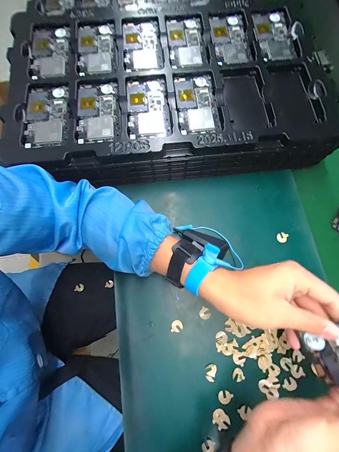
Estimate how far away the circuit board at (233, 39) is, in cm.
38.5
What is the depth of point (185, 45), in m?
0.383
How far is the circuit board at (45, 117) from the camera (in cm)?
33.4
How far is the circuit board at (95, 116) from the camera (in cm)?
34.2
